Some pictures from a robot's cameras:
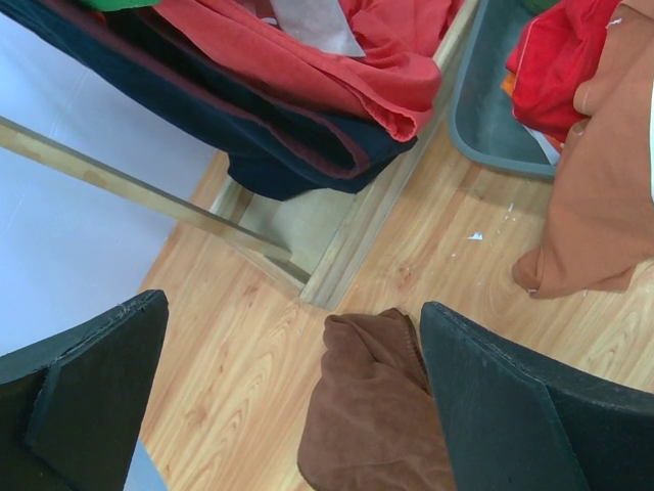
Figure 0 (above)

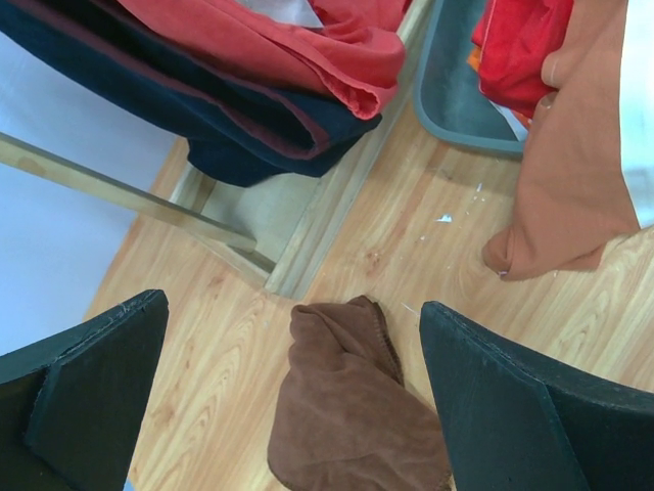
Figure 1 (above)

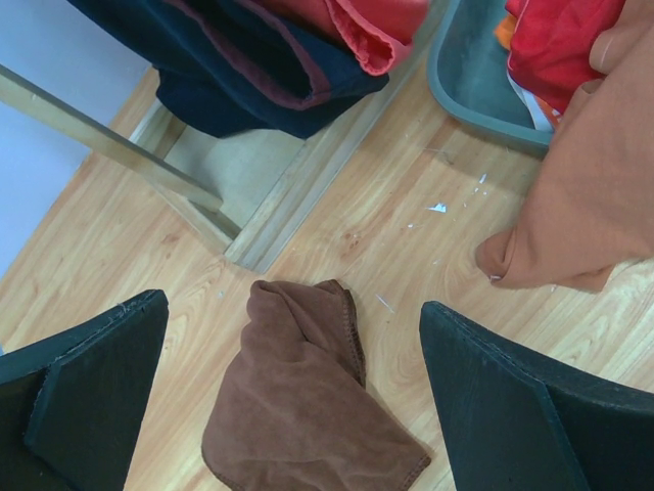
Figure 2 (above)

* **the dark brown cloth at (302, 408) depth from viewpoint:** 33.2 cm
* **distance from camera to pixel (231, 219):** 47.3 cm
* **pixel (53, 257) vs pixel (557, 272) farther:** Pixel (53, 257)
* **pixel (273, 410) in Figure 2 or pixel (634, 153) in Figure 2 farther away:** Pixel (273, 410) in Figure 2
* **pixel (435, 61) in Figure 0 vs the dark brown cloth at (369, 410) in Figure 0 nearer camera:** The dark brown cloth at (369, 410) in Figure 0
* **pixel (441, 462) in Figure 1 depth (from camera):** 35.7 cm
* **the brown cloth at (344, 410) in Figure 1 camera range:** 38.1 cm
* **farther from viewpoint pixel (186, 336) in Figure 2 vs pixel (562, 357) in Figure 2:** Pixel (186, 336) in Figure 2
